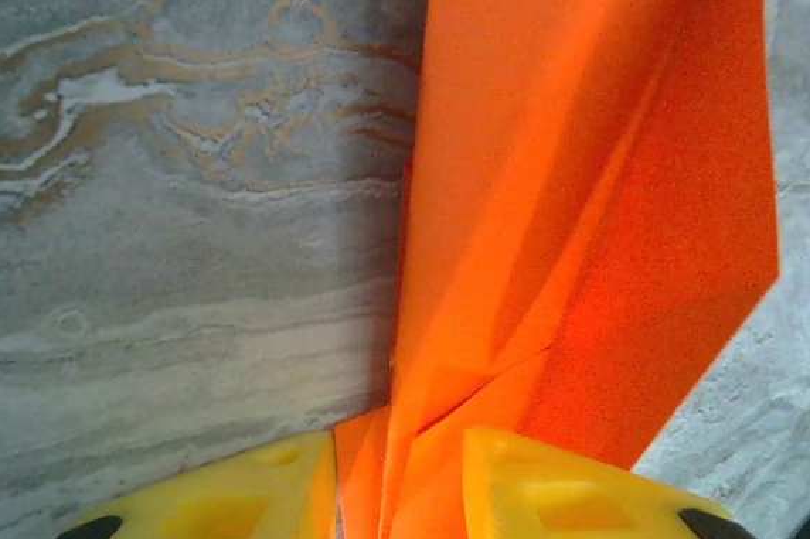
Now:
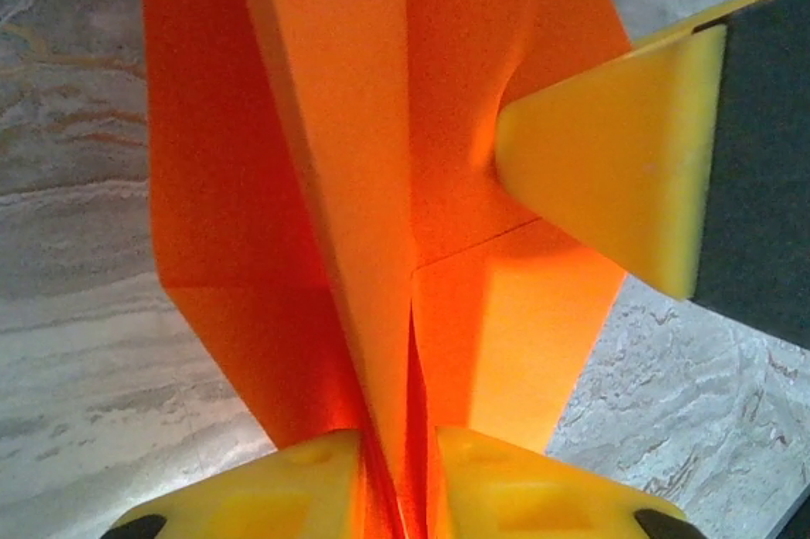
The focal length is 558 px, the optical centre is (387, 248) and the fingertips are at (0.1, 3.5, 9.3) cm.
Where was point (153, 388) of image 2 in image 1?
[364, 392]
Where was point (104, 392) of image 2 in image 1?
[324, 395]
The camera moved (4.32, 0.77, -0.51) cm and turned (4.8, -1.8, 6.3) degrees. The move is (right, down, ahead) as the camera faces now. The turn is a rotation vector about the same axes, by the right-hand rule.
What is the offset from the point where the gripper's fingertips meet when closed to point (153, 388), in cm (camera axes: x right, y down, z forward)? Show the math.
Same point in image 1: (364, 392)
Lens distortion: small
Corrected for the turn = (364, 392) rotated by (-4.8, 1.8, -6.3) degrees = (400, 444)
Parallax in x = 400 - 153 = 247 px
Pixels from centre = 400 - 387 = 13 px
Depth = (focal length * move right - pixels from centre * move ahead) / parallax = (558 * 4.32 - 13 * (-0.51)) / 247 = (2410.56 - (-6.63)) / 247 = 2417.19 / 247 = 9.8 cm
Right of the camera = (x - centre x) * depth / focal length = (153 - 387) * 9.8 / 558 = -4.1 cm
Down from the camera = (y - centre y) * depth / focal length = (388 - 248) * 9.8 / 558 = 2.5 cm
Offset = (right, down, depth) - fingertips = (-4.1, 2.5, 9.8) - (0.1, 3.5, 9.3) = (-4.2, -1.0, 0.5) cm
If I closed now, would that point be between the fingertips? maybe
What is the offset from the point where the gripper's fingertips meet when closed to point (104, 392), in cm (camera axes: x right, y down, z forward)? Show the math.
Same point in image 1: (324, 395)
Lens distortion: small
Corrected for the turn = (324, 395) rotated by (-4.8, 1.8, -6.3) degrees = (360, 451)
Parallax in x = 360 - 104 = 256 px
Pixels from centre = 360 - 387 = -27 px
Depth = (focal length * move right - pixels from centre * move ahead) / parallax = (558 * 4.32 - (-27) * (-0.51)) / 256 = (2410.56 - 13.77) / 256 = 2396.79 / 256 = 9.4 cm
Right of the camera = (x - centre x) * depth / focal length = (104 - 387) * 9.4 / 558 = -4.8 cm
Down from the camera = (y - centre y) * depth / focal length = (392 - 248) * 9.4 / 558 = 2.4 cm
Offset = (right, down, depth) - fingertips = (-4.8, 2.4, 9.4) - (0.1, 3.5, 9.3) = (-4.9, -1.1, 0.1) cm
If I closed now, would that point be between the fingertips? maybe
